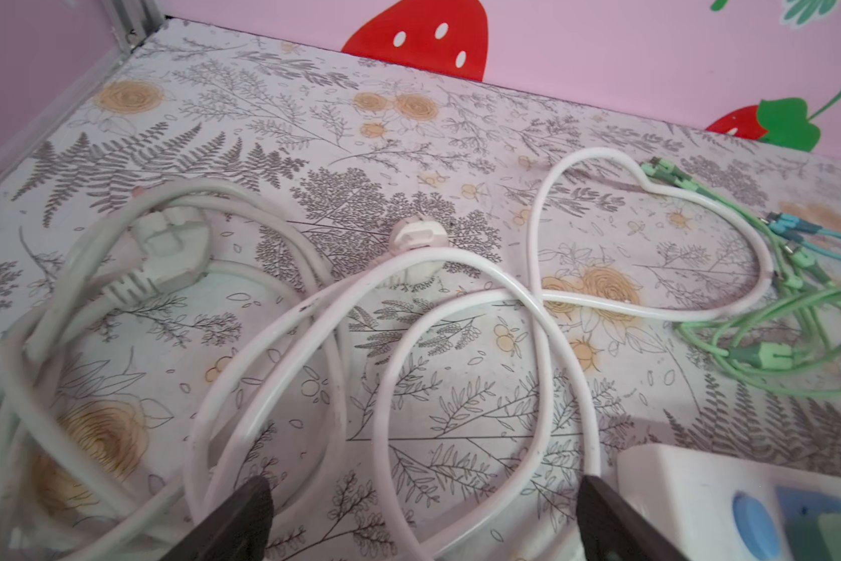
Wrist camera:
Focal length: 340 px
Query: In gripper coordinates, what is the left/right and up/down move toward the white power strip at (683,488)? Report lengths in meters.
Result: The sideways and vertical offset from the gripper's axis to the white power strip at (683,488) is 0.100 m to the right and 0.034 m down.
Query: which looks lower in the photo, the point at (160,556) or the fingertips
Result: The point at (160,556) is lower in the photo.
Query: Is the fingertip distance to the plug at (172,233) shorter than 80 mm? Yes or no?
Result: No
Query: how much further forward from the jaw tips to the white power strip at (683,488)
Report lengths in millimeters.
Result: 23 mm or so.
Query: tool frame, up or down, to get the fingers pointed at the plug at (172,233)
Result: For pointing at the plug at (172,233), the required vertical shift in the gripper's own frame is up.
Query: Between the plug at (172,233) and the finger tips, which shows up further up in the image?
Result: The plug at (172,233) is further up in the image.
